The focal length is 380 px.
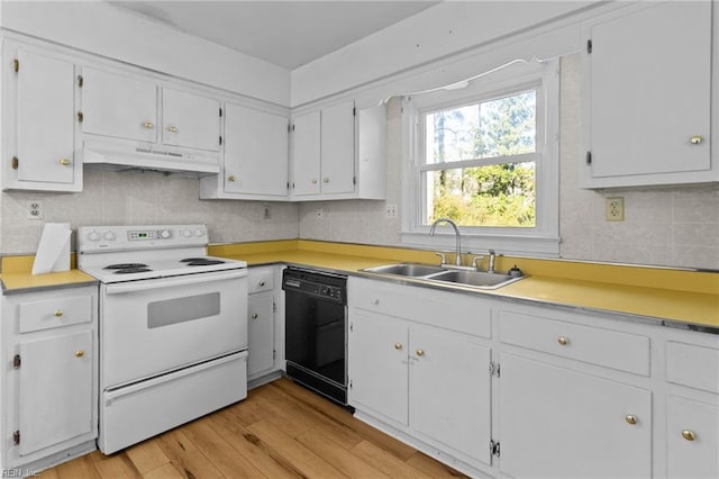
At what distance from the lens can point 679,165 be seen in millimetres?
1513

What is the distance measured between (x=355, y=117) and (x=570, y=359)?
2.18 metres

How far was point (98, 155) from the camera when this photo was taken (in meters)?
2.23

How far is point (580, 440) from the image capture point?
1.47 m

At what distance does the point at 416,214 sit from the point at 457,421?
1494 mm

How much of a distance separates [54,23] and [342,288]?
224cm

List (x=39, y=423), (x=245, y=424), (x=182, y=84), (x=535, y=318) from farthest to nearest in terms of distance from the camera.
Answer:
(x=182, y=84) > (x=245, y=424) > (x=39, y=423) > (x=535, y=318)

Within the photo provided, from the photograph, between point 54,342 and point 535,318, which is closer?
point 535,318

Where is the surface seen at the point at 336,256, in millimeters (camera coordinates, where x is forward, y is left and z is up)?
(3221, 195, -148)

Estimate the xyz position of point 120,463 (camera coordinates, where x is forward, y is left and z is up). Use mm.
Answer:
(1936, 1216, -1142)

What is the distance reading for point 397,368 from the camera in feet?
6.97

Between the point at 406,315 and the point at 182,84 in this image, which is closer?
the point at 406,315

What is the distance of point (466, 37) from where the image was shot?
2180 millimetres

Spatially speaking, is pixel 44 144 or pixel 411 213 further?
pixel 411 213

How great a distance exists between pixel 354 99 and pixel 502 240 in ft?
5.01

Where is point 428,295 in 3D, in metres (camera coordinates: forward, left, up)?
(1.95, -0.35, -0.29)

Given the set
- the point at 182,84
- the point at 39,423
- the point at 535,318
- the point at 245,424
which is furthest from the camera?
the point at 182,84

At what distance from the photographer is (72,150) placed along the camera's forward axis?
7.34 ft

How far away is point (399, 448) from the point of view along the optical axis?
2.07 m

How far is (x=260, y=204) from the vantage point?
11.6ft

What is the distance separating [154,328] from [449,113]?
94.5 inches

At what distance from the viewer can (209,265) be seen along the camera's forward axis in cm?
241

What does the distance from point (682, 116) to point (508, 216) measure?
107cm
